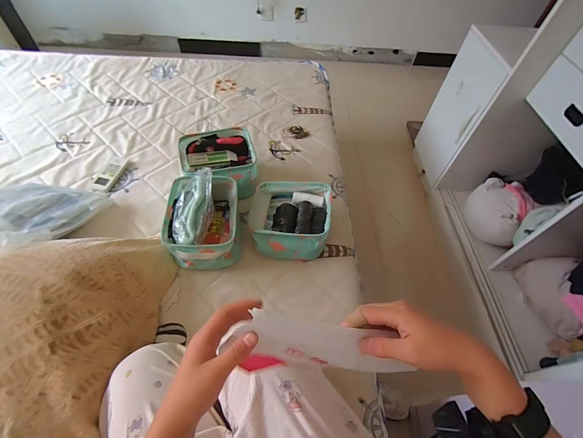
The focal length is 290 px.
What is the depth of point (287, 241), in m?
0.704
